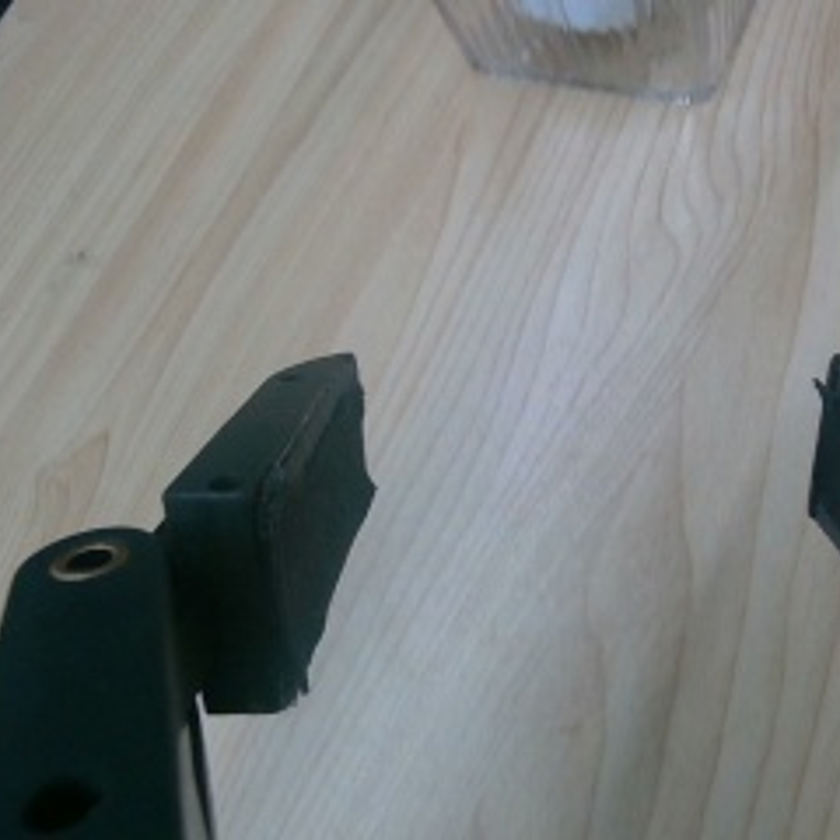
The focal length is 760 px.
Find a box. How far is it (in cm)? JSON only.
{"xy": [600, 43], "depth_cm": 19.8}
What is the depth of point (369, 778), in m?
0.18
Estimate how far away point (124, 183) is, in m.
0.27
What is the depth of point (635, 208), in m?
0.20
